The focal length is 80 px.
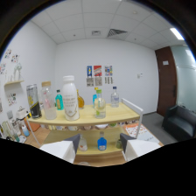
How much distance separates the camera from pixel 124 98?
85.25 inches

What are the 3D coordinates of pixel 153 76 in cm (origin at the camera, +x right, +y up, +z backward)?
(199.7, 79.2, -212.5)

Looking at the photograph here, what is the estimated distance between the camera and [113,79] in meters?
2.03

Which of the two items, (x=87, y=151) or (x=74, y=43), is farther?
(x=74, y=43)

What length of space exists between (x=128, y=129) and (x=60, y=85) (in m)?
1.98

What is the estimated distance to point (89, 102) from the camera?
209.8 centimetres

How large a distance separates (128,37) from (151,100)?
88.05 inches

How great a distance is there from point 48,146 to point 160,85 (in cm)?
325.2

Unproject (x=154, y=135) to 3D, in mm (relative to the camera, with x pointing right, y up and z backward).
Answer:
(1357, -884, -1288)

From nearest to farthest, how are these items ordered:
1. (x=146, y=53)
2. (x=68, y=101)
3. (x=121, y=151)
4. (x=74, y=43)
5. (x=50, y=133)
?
1. (x=68, y=101)
2. (x=121, y=151)
3. (x=50, y=133)
4. (x=74, y=43)
5. (x=146, y=53)

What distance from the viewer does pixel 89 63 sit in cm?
189.9

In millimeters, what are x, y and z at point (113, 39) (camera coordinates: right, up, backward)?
(469, 1809, -1793)

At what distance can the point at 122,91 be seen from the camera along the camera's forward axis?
2.12m

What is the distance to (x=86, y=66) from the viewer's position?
1.90 metres

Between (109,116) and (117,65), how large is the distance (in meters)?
2.04

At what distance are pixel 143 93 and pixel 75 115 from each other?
253.3 centimetres

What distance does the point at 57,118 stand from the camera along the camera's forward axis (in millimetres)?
257

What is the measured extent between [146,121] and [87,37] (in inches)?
122.56

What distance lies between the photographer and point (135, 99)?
7.237 ft

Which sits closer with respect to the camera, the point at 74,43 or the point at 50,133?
the point at 50,133

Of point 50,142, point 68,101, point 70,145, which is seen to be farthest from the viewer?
point 50,142

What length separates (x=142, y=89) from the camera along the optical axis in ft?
7.13

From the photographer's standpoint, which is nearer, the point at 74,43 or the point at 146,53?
the point at 74,43
